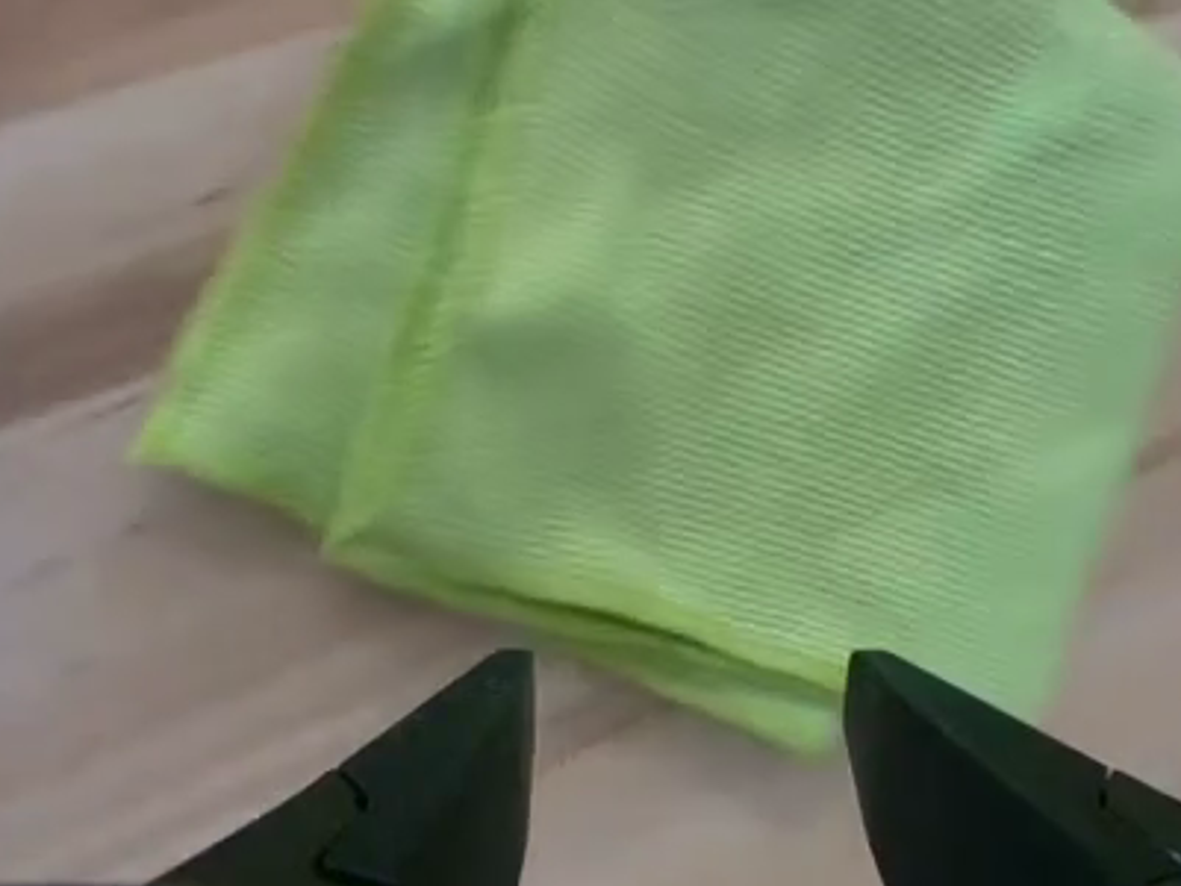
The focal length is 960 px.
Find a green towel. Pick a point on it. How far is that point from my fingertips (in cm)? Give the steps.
Where the fingertips would meet: at (708, 699), depth ≈ 11.0 cm
Green towel: at (675, 337), depth ≈ 18.6 cm
Ahead = object depth − fingertip depth = 18.6 − 11.0 = 7.6 cm
Right of the fingertips ≈ 0.1 cm
Down from the fingertips ≈ -5.7 cm
Distance = √(ahead² + right² + down²) = √(7.6² + 0.1² + (-5.7)²) = 9.5 cm
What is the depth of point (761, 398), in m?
0.19
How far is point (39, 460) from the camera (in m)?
0.17
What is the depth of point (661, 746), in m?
0.20
